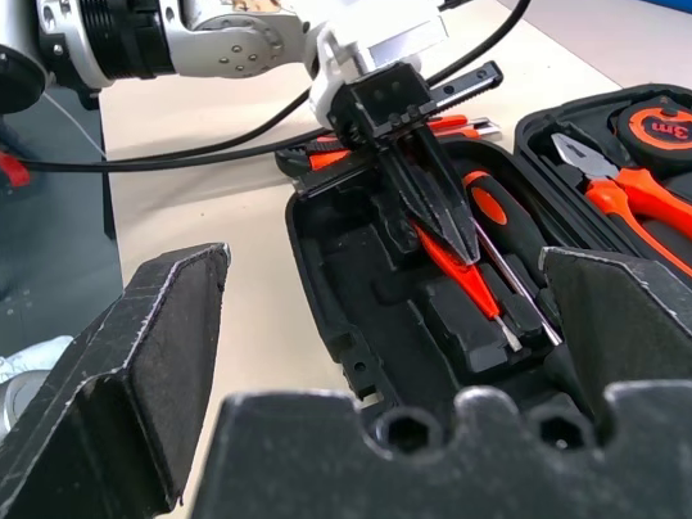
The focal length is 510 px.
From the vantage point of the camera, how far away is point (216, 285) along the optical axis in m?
0.097

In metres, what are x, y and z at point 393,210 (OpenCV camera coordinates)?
(0.026, -0.027, 0.278)

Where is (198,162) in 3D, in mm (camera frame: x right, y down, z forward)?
(-99, -66, 344)

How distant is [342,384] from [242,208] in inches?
5.37

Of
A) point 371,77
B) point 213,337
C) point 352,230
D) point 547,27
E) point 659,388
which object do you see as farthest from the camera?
point 547,27

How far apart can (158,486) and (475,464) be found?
1.76 inches

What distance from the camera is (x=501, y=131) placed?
0.360 m

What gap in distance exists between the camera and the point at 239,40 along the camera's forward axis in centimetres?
27.3

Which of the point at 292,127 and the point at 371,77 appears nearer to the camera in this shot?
the point at 371,77

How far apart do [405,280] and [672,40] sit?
36.9 centimetres

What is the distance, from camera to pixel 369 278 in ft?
0.879

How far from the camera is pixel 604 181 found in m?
0.278

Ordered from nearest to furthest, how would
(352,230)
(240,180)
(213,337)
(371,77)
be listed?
1. (213,337)
2. (371,77)
3. (352,230)
4. (240,180)

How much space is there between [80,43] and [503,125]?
0.273 meters

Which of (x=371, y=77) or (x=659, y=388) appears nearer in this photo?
(x=659, y=388)

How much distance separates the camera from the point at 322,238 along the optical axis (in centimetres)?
28.3

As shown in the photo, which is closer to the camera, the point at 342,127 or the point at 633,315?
the point at 633,315

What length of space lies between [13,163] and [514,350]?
292mm

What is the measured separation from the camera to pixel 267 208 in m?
0.321

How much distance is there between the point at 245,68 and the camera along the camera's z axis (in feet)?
0.957

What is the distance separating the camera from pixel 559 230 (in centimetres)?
26.5

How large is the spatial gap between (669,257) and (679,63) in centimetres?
26.5

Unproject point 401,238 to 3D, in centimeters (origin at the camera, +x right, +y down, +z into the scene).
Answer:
(3.0, -1.1, 27.0)
